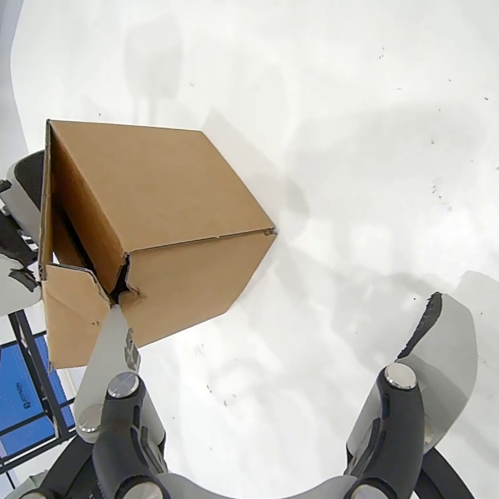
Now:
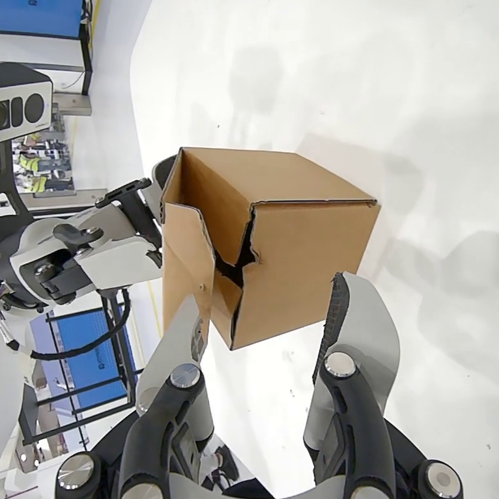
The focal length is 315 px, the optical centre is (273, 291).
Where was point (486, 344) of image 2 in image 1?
[366, 294]
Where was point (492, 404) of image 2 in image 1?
[380, 354]
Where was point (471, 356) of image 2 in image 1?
[355, 310]
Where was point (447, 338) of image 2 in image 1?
[332, 296]
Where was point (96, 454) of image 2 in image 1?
on the gripper
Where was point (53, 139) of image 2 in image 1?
out of view
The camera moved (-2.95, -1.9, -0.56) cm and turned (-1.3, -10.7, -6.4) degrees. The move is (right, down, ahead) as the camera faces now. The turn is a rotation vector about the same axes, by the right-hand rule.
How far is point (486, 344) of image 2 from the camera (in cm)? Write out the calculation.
Same point in image 1: (366, 294)
Lens distortion: too large to triangulate
Depth by eye ~ 13.4 cm
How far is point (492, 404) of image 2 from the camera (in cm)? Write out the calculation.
Same point in image 1: (380, 354)
Lens distortion: too large to triangulate
Depth by eye ~ 13.7 cm
